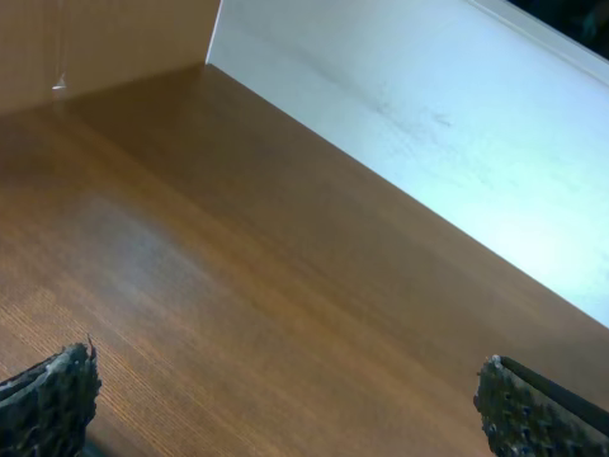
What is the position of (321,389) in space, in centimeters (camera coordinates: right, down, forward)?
(1.9, 18.4, 47.2)

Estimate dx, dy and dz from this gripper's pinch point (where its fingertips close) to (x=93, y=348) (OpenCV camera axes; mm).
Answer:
(-200, 81, 294)

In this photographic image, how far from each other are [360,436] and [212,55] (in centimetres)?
83.0

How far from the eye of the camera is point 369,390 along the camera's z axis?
0.50 metres

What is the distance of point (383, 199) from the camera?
0.85 m

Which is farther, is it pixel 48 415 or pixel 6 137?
pixel 6 137

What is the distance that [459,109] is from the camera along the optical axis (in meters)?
0.79

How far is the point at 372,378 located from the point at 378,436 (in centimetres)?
6.9

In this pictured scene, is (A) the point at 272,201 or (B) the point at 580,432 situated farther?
(A) the point at 272,201

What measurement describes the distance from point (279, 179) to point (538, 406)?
0.67m

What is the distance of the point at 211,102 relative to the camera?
819mm

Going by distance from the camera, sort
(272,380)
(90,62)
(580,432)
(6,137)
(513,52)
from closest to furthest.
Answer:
1. (580,432)
2. (272,380)
3. (6,137)
4. (90,62)
5. (513,52)

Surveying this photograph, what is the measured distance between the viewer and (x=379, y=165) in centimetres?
90.4

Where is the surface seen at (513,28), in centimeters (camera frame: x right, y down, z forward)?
(35.3, -33.8, 69.9)

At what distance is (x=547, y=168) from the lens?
2.555ft

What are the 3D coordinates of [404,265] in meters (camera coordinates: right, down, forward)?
(0.171, 0.064, 0.714)

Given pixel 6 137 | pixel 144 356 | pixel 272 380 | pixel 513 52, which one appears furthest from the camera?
pixel 513 52

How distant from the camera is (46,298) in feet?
1.32

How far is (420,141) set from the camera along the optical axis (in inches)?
33.31

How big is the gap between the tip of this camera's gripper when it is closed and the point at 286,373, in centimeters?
39.2

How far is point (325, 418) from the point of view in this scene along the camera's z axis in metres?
0.45

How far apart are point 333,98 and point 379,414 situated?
2.067 feet

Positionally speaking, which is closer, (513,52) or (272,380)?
(272,380)

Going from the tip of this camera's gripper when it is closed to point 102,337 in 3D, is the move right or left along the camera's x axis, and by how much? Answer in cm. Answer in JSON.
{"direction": "left", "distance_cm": 19.8}

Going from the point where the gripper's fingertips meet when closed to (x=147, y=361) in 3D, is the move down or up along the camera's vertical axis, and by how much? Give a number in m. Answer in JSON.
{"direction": "down", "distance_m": 0.098}

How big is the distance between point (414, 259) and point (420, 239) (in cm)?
7.4

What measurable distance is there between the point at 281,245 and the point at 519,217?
1.728 feet
